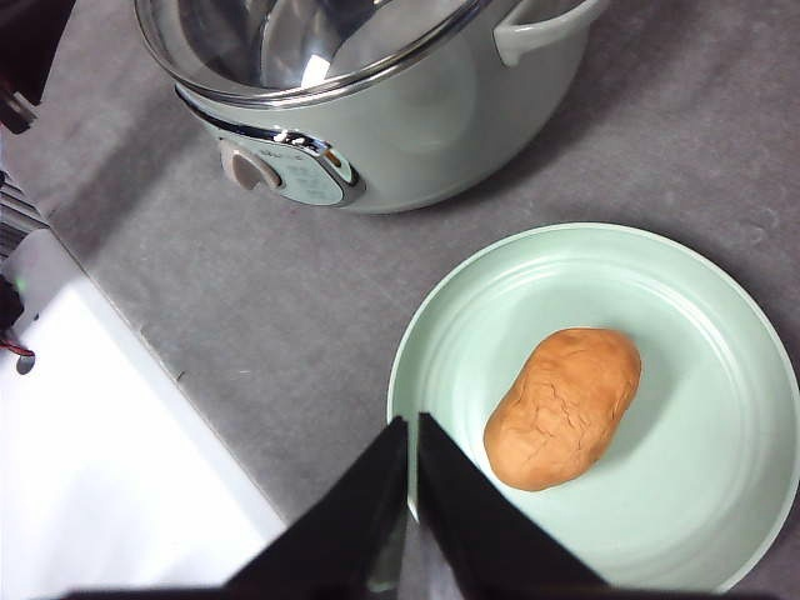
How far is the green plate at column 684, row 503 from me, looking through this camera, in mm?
277 mm.
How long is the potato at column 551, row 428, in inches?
3.5 in.
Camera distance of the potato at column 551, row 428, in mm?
258 mm.
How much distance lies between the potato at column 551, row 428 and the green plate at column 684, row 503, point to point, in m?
0.082 m.
